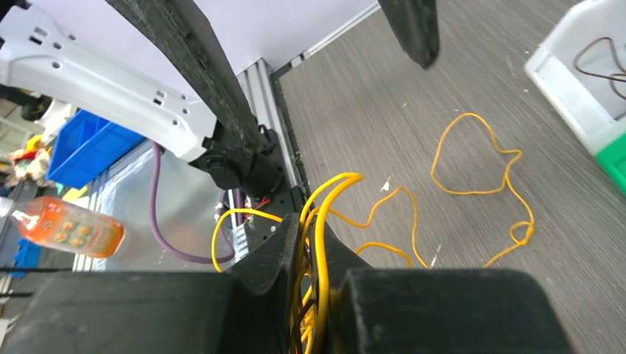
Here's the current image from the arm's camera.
Operator: If you want to line up with the white bin at pixel <590, 106>, is it a left or a right move?
Robot: Right.
Operator: What advance is still needed to bring the fingertips level with the white bin at pixel <590, 106>? Roughly is fine.
Robot: Roughly 145 mm.
